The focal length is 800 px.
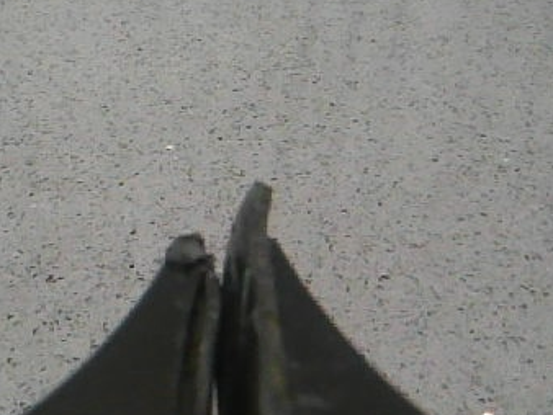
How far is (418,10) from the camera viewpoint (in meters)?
0.507

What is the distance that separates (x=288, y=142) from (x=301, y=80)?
5.8 centimetres

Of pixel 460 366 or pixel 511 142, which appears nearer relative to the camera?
pixel 460 366

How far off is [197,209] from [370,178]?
8.4 cm

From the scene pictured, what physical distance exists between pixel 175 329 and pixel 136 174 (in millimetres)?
297

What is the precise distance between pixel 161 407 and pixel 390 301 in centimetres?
26.3

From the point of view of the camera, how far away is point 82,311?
0.321 meters

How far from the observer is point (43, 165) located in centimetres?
38.6

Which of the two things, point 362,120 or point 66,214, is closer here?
point 66,214

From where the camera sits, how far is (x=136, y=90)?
434 mm

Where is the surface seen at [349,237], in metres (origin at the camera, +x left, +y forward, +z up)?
(-0.032, 0.356, -0.013)

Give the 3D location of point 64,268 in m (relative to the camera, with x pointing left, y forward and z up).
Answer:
(0.089, 0.337, -0.026)

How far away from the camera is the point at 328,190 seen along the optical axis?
1.239 ft

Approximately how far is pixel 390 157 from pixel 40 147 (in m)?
0.174

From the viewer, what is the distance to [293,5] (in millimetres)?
509

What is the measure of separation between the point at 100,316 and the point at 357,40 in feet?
0.804

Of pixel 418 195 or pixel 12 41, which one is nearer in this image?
pixel 418 195

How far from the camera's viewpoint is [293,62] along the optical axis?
0.458 metres

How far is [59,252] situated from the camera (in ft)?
1.129

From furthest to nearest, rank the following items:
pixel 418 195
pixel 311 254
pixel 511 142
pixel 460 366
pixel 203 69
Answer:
1. pixel 203 69
2. pixel 511 142
3. pixel 418 195
4. pixel 311 254
5. pixel 460 366

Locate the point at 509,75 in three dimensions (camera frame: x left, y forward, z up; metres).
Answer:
(-0.130, 0.453, 0.074)

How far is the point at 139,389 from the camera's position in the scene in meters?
0.078

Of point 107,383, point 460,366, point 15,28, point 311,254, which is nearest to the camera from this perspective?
point 107,383
